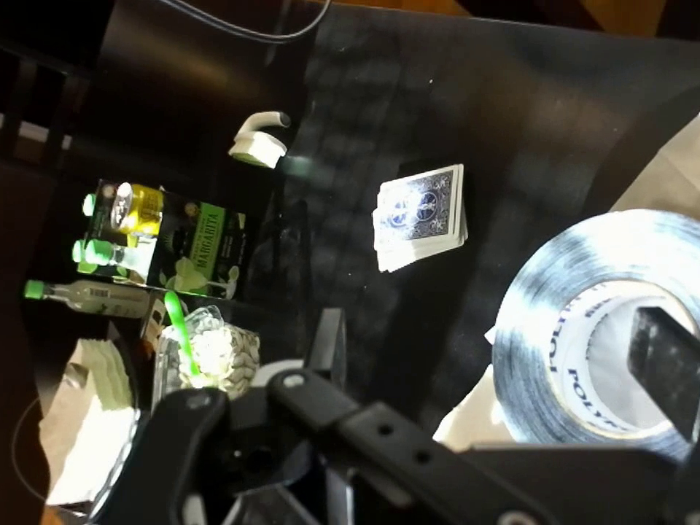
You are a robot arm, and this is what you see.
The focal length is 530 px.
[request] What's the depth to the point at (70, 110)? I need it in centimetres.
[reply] That's 202.8 cm.
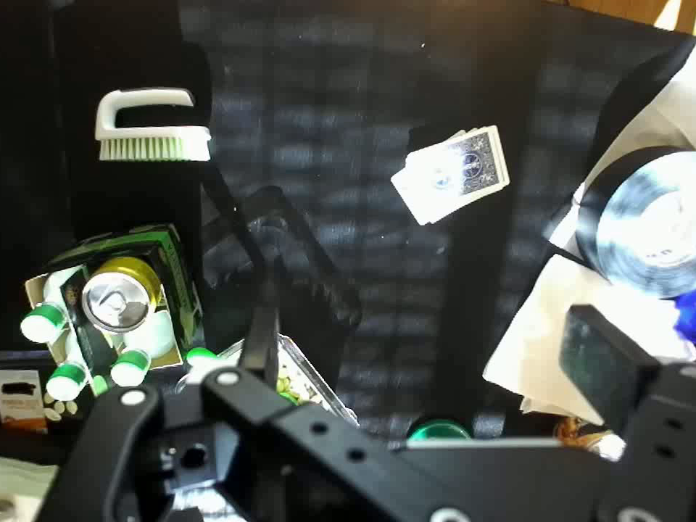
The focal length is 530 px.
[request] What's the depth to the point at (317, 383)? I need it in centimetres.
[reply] That's 59.0 cm.
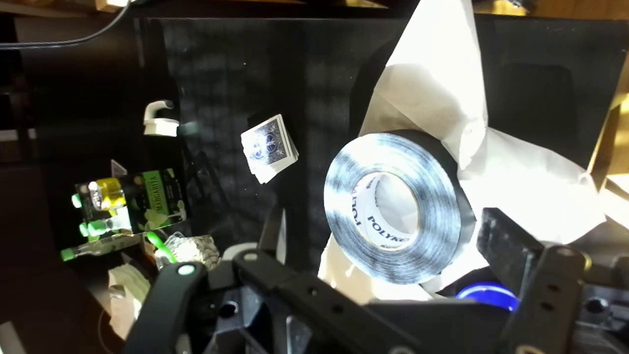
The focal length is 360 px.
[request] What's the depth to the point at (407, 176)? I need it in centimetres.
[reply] That's 33.7 cm.
